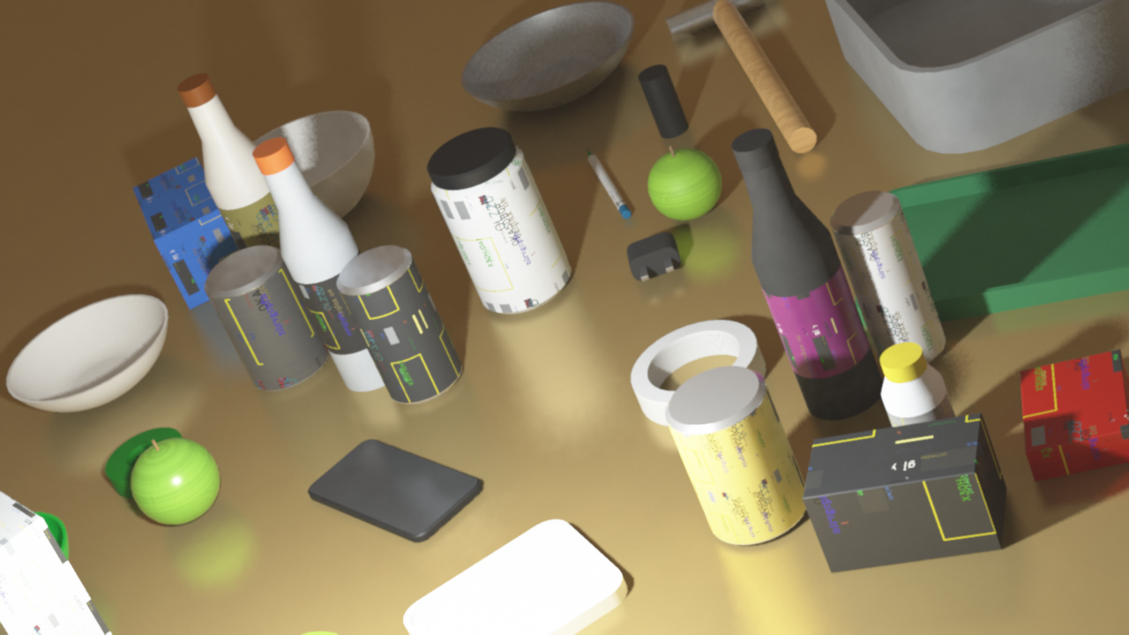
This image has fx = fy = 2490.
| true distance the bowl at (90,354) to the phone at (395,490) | 1.6 ft |
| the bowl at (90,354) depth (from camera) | 7.7 ft |
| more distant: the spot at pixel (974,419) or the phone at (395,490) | The phone at (395,490) |
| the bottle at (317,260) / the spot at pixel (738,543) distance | 1.6 ft |
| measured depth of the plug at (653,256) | 6.9 ft |
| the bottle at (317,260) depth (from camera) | 6.7 ft |
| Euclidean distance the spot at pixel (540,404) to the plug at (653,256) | 0.6 ft |
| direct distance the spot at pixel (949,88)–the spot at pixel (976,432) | 1.6 ft |
